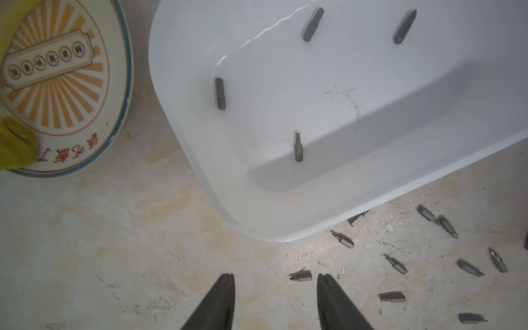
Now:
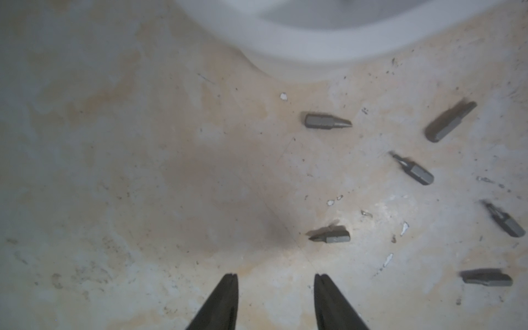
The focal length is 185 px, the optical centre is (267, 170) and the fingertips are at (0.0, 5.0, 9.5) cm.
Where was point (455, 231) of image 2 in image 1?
[372, 271]
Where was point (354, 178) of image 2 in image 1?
[312, 244]
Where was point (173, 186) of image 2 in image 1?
[210, 251]
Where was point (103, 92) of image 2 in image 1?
[171, 203]
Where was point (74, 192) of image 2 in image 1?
[151, 256]
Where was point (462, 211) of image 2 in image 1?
[374, 260]
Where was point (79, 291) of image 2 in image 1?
[151, 315]
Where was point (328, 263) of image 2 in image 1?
[302, 292]
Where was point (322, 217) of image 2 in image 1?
[296, 266]
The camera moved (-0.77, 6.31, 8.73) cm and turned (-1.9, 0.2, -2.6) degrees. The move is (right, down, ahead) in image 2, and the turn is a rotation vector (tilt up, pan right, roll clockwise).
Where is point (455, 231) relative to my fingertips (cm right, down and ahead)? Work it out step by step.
Same point in image 1: (372, 271)
Lens distortion: small
Corrected for the turn = (372, 271) rotated by (1.9, -0.2, 2.6) degrees = (365, 268)
Parallax in x = 365 - 455 = -90 px
Pixels from centre = 365 - 267 = 98 px
Depth = (focal length * move right - pixels from centre * move ahead) / parallax = (185 * (-0.77) - 98 * 8.73) / (-90) = (-142.45 - 855.54) / (-90) = -997.99 / (-90) = 11.1 cm
Right of the camera: about 11.3 cm
Down from the camera: about 3.4 cm
Offset = (right, down, depth) - fingertips = (11.3, 3.4, 11.1) - (0.0, 5.0, 9.5) = (11.3, -1.6, 1.6) cm
Would closing now pinch that exact spot? no
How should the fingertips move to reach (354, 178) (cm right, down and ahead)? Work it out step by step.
Same point in image 1: (312, 244)
Lens distortion: small, but non-square pixels can throw off triangulation
Depth by eye: about 10.7 cm
Right of the camera = (x - centre x) * depth / focal length = (354 - 267) * 10.7 / 185 = 5.0 cm
Down from the camera = (y - centre y) * depth / focal length = (178 - 170) * 10.7 / 185 = 0.5 cm
Offset = (right, down, depth) - fingertips = (5.0, 0.5, 10.7) - (0.0, 5.0, 9.5) = (5.0, -4.5, 1.2) cm
Would closing now pinch that exact spot? no
